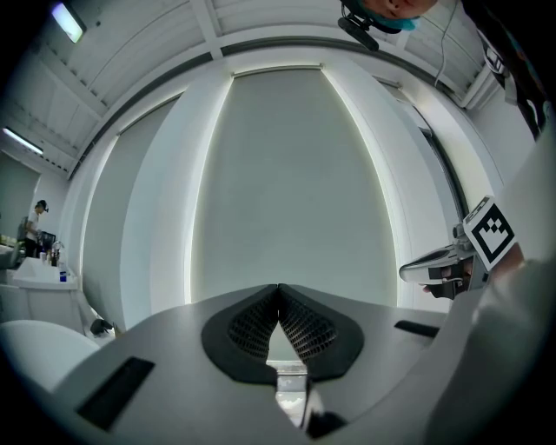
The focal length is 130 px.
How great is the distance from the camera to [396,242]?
400mm

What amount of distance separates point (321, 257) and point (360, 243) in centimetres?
15.6

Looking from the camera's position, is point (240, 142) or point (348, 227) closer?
point (348, 227)

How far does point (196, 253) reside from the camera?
1.570 ft

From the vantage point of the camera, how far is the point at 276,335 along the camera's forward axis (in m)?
0.38

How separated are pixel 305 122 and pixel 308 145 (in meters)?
0.17

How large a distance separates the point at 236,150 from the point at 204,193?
0.25m

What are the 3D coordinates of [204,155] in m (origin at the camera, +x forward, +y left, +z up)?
(0.579, 0.373, 0.341)

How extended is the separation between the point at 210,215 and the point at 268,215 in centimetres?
24.1

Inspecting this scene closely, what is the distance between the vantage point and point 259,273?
0.44 m

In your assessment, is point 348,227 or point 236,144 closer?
point 348,227

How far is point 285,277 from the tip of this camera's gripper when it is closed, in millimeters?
348

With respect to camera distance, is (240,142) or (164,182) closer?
(164,182)

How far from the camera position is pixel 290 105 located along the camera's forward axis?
2.020 ft

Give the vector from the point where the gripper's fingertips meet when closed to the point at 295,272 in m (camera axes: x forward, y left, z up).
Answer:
(0.319, -0.054, -0.121)

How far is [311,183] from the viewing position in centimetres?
49.4

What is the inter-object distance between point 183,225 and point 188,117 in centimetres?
54.1

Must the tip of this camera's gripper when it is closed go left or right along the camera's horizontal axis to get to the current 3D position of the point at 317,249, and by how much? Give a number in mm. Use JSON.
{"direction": "right", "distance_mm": 130}

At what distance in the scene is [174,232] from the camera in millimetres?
419

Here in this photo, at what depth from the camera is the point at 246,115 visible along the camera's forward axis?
2.057 feet

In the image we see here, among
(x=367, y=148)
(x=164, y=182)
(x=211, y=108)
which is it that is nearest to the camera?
(x=164, y=182)

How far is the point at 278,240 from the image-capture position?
45.8 centimetres

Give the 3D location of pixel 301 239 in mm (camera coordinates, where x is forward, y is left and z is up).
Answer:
(452, -82, -62)

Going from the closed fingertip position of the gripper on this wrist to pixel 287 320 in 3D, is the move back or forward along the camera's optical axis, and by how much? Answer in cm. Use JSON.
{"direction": "back", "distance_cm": 2.4}

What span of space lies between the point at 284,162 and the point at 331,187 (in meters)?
0.22

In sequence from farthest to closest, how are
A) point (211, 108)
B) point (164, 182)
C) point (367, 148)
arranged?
point (211, 108), point (367, 148), point (164, 182)

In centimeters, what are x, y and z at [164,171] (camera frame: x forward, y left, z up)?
(39.3, 43.3, 19.2)
